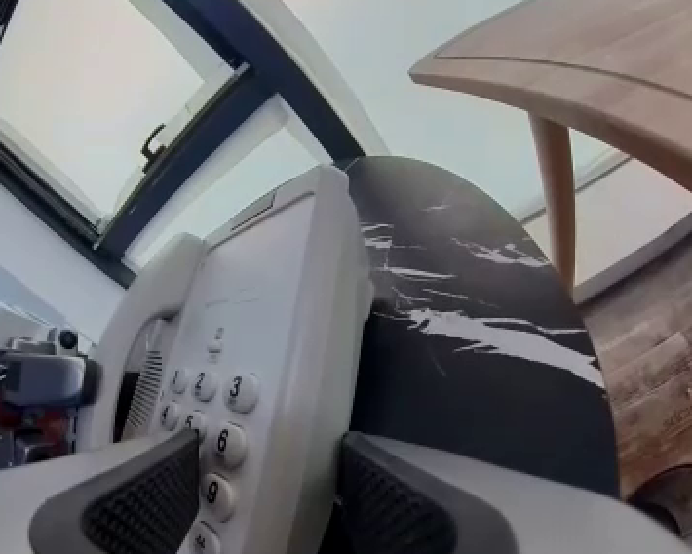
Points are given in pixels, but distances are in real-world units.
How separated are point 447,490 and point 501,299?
0.270ft

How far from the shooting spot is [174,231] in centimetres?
89.8

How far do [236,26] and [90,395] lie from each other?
0.742 metres

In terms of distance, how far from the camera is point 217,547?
75 millimetres

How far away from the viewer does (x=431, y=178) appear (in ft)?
0.684

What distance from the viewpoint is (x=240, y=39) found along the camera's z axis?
53.4 centimetres

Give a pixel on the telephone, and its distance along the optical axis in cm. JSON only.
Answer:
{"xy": [260, 332], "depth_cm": 10.0}

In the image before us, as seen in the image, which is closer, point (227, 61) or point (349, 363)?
point (349, 363)

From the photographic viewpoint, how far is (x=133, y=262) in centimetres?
94.7

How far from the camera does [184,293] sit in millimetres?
154

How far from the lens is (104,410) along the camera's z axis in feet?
0.365

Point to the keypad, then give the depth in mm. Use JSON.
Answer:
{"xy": [213, 457], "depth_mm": 83}

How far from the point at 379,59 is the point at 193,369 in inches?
33.25

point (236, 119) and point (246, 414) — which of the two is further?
point (236, 119)

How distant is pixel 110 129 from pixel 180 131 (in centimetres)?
27.0

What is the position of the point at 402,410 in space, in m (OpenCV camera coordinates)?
(0.024, 0.051, 0.111)

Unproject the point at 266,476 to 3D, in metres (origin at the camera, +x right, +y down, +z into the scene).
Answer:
(-0.020, 0.058, 0.072)

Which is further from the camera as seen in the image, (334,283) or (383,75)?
(383,75)

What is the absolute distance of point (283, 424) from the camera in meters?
0.079
